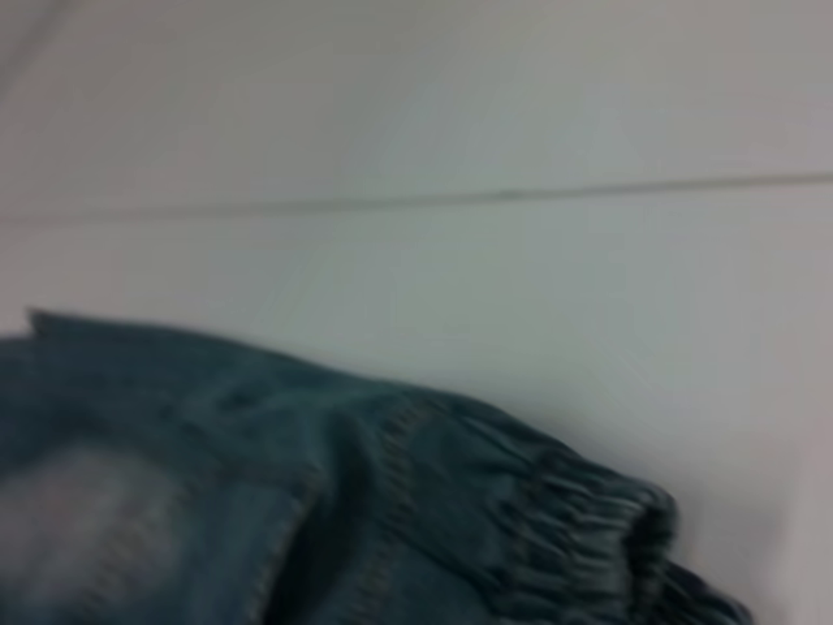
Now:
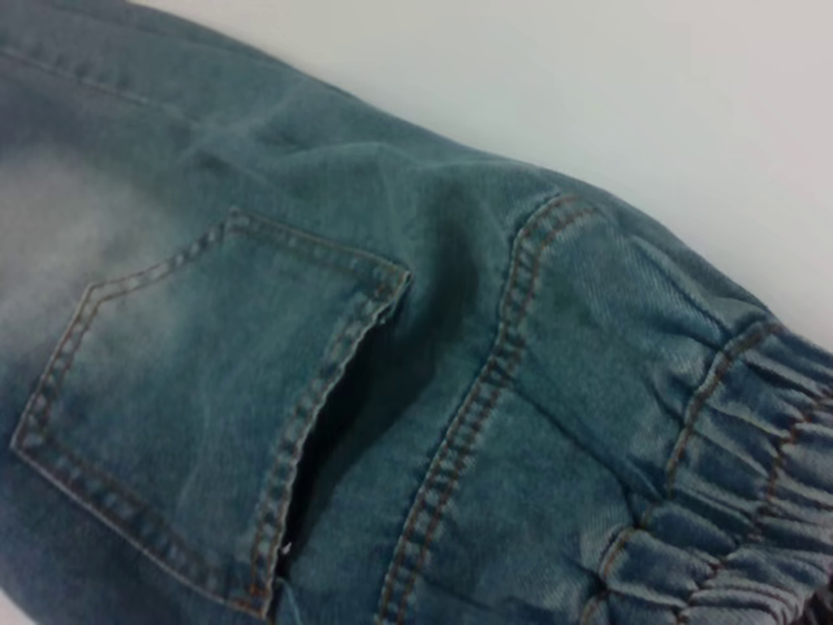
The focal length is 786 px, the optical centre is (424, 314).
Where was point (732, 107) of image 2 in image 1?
[555, 315]
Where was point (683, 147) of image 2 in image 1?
[528, 350]
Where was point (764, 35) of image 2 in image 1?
[570, 259]
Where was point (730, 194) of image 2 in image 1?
[563, 378]
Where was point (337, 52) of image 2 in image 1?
[289, 333]
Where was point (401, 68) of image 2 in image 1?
[333, 335]
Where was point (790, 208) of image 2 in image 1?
[603, 379]
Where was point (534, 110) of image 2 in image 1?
[426, 345]
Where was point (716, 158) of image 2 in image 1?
[550, 353]
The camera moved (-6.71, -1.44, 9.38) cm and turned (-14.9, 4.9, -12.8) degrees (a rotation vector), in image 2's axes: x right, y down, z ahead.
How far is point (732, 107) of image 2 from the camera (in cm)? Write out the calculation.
In image 1: (555, 315)
Lens distortion: small
Without the rotation = (555, 315) rotated by (14.9, -4.9, 12.8) degrees = (509, 131)
Shift in x = 509 - 732 = -223 px
Pixels from centre = 509 - 424 = 85 px
Depth = (focal length * move right - pixels from centre * move ahead) / shift = (786 * (-6.71) - 85 * 9.38) / (-223) = (-5274.06 - 797.3) / (-223) = -6071.36 / (-223) = 27.2 cm
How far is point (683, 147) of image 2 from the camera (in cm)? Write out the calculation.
In image 1: (528, 350)
Lens distortion: small
Without the rotation = (528, 350) rotated by (14.9, -4.9, 12.8) degrees = (474, 160)
Shift in x = 474 - 683 = -209 px
Pixels from centre = 474 - 424 = 50 px
Depth = (focal length * move right - pixels from centre * move ahead) / shift = (786 * (-6.71) - 50 * 9.38) / (-209) = (-5274.06 - 469) / (-209) = -5743.06 / (-209) = 27.5 cm
